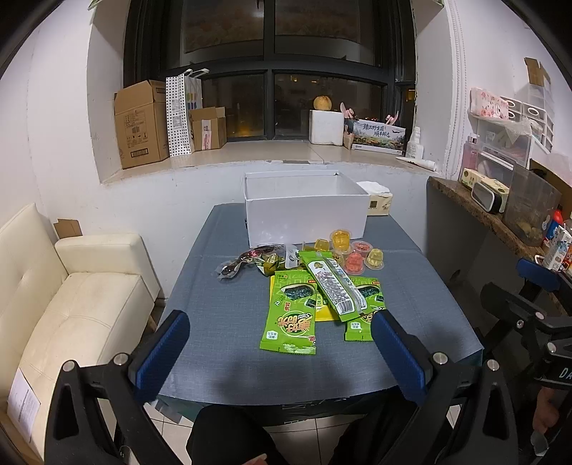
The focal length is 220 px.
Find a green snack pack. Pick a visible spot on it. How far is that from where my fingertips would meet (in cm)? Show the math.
Where the fingertips would meet: pixel (281, 305), depth ~ 13.1 cm
Green snack pack: pixel (289, 330), depth ~ 30.3 cm
Ahead = object depth - fingertip depth = 30.3 - 13.1 = 17.2 cm
Right of the fingertips ~ 1.0 cm
Down from the fingertips ~ 8.4 cm
Total distance = sqrt(ahead**2 + right**2 + down**2) = sqrt(17.2**2 + 1.0**2 + 8.4**2) = 19.2 cm
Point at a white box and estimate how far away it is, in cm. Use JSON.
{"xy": [290, 207], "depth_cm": 45.7}
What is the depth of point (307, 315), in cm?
31.7
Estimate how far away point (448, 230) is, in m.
0.896
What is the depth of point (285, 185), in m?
0.637
